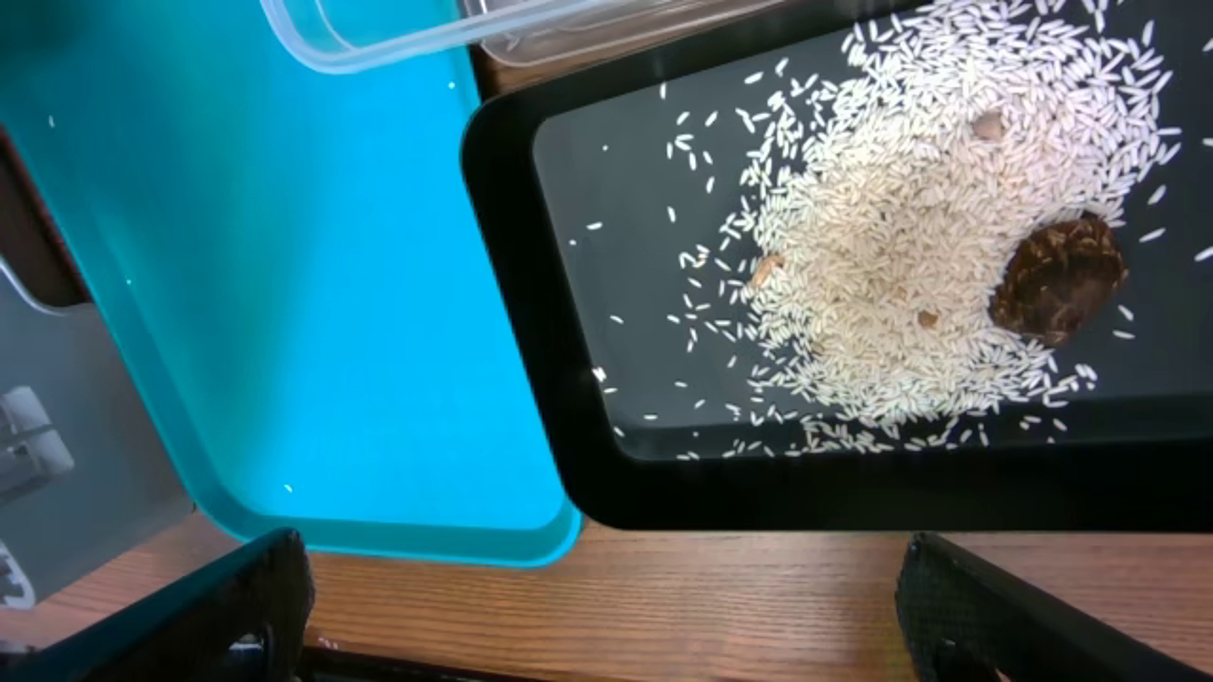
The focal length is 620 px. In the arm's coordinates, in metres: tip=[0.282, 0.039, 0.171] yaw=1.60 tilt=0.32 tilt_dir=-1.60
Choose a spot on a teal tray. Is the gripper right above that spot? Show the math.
Teal tray: pixel (251, 186)
Where the gripper would land: (742, 261)
Offset right in the image ≈ -0.257 m
Offset up in the image ≈ 0.015 m
Image right, in the arm's axes = (cos(yaw), sin(yaw)) = (cos(1.60), sin(1.60)) = (-0.029, 1.000)
Image up, in the arm's axes = (-sin(yaw), cos(yaw)) = (-1.000, -0.029)
Move = offset right × image right + offset up × image up = -0.257 × (-0.029, 1.000) + 0.015 × (-1.000, -0.029) = (-0.008, -0.257) m
Goal = tip + move = (0.282, 0.039) + (-0.008, -0.257) = (0.274, -0.218) m
Distance to move = √((-0.008)² + (-0.257)²) = 0.257 m
Lined up (within 0.02 m)? 0.257 ≥ 0.02, so no
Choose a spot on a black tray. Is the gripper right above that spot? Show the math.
Black tray: pixel (1119, 480)
Where the gripper would land: (742, 261)
Offset right in the image ≈ 0.143 m
Offset up in the image ≈ -0.064 m
Image right, in the arm's axes = (cos(yaw), sin(yaw)) = (cos(1.60), sin(1.60)) = (-0.029, 1.000)
Image up, in the arm's axes = (-sin(yaw), cos(yaw)) = (-1.000, -0.029)
Move = offset right × image right + offset up × image up = 0.143 × (-0.029, 1.000) + (-0.064) × (-1.000, -0.029) = (0.060, 0.145) m
Goal = tip + move = (0.282, 0.039) + (0.060, 0.145) = (0.342, 0.184) m
Distance to move = √(0.060² + 0.145²) = 0.157 m
Lined up (within 0.02 m)? 0.157 ≥ 0.02, so no
